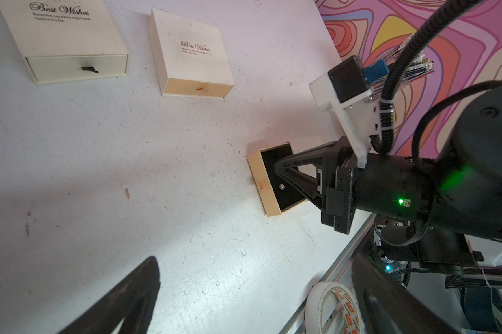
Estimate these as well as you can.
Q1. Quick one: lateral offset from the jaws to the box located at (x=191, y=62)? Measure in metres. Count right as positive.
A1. -0.078

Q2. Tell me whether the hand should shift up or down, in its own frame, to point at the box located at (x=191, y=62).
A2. up

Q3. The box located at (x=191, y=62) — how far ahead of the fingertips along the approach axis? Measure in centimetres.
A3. 20.6

